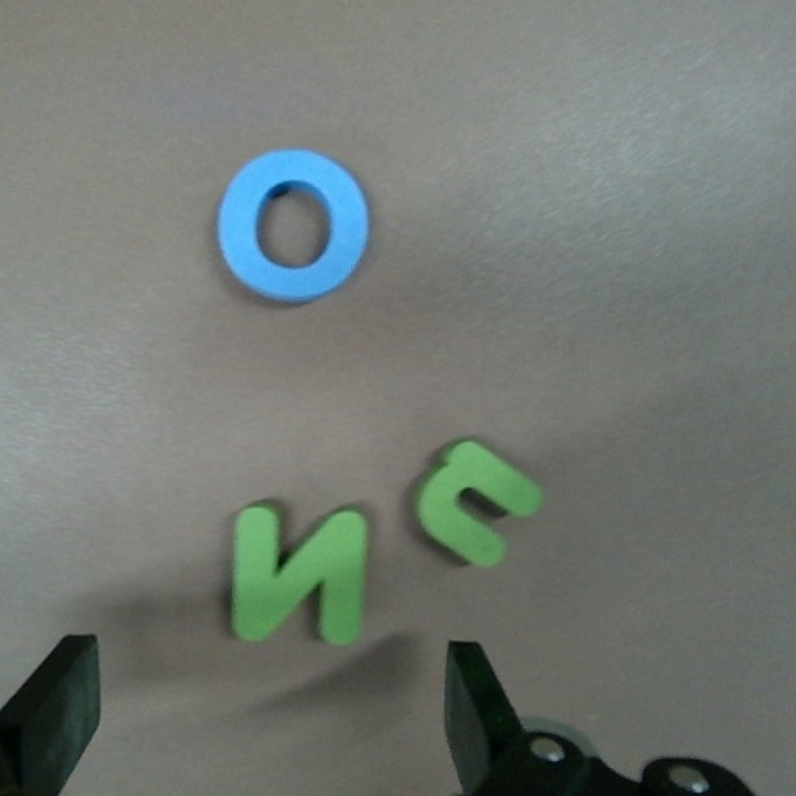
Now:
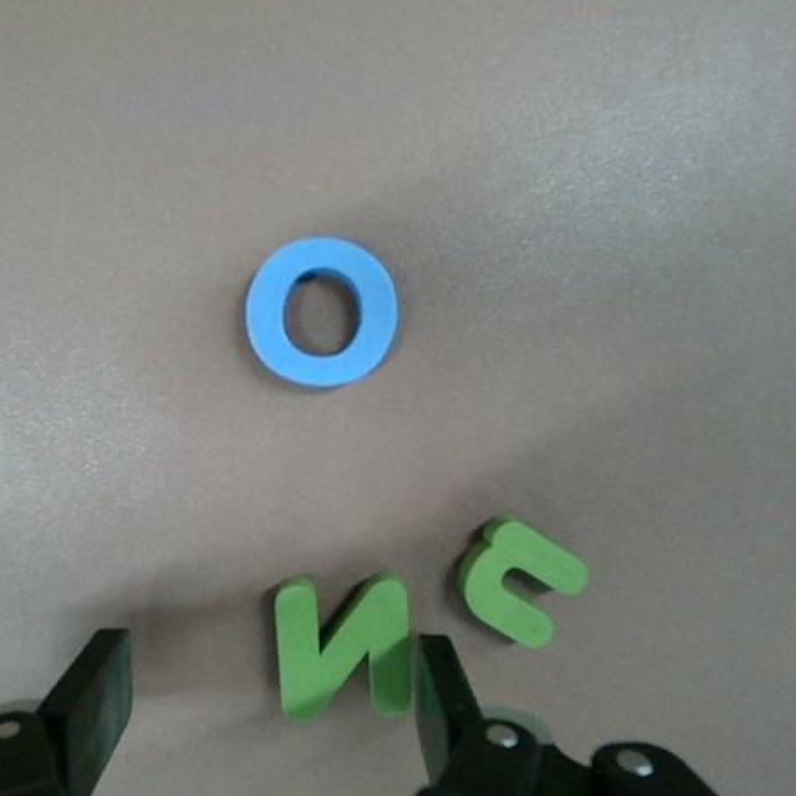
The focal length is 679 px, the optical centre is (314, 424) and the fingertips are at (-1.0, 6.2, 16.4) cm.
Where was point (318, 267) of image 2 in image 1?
[291, 181]
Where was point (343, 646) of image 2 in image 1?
[298, 572]
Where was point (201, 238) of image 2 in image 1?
[179, 147]
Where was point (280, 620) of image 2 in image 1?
[239, 543]
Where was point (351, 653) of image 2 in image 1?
[306, 579]
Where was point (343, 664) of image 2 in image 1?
[296, 588]
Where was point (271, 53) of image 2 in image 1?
out of view
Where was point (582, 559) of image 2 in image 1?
[535, 481]
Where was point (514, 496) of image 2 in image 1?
[474, 419]
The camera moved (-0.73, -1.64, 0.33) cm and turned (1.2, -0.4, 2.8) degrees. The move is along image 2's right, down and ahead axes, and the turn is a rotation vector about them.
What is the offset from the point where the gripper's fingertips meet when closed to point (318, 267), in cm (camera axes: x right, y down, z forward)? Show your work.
Match in image 1: (291, 181)
Lens distortion: small
Without the rotation = (291, 181) rotated by (-1.2, 0.4, -2.8) degrees = (284, 198)
Disparity in y = 198 - 267 = -69 px
Pixels from centre = 198 - 424 = -226 px
Depth = (focal length · move down - pixels from centre · move ahead) / disparity = (679 · (-1.64) - (-226) · 0.33) / (-69) = (-1113.56 - (-74.58)) / (-69) = -1038.98 / (-69) = 15.1 cm
Right of the camera = (x - centre x) · depth / focal length = (318 - 314) · 15.1 / 679 = 0.1 cm
Down from the camera = (y - centre y) · depth / focal length = (267 - 424) · 15.1 / 679 = -3.5 cm
From the fingertips = (right, down, depth) - fingertips = (0.1, -3.5, 15.1) - (-1.0, 6.2, 16.4) = (1.1, -9.7, -1.3) cm
Is that point where the fingertips would close? no
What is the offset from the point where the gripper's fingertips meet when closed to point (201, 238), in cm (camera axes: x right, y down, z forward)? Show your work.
Match in image 1: (179, 147)
Lens distortion: small
Without the rotation = (179, 147) rotated by (-1.2, 0.4, -2.8) degrees = (172, 171)
Disparity in y = 171 - 238 = -67 px
Pixels from centre = 171 - 424 = -253 px
Depth = (focal length · move down - pixels from centre · move ahead) / disparity = (679 · (-1.64) - (-253) · 0.33) / (-67) = (-1113.56 - (-83.49)) / (-67) = -1030.07 / (-67) = 15.4 cm
Right of the camera = (x - centre x) · depth / focal length = (201 - 314) · 15.4 / 679 = -2.6 cm
Down from the camera = (y - centre y) · depth / focal length = (238 - 424) · 15.4 / 679 = -4.2 cm
From the fingertips = (right, down, depth) - fingertips = (-2.6, -4.2, 15.4) - (-1.0, 6.2, 16.4) = (-1.6, -10.4, -1.0) cm
Is that point where the fingertips would close? no
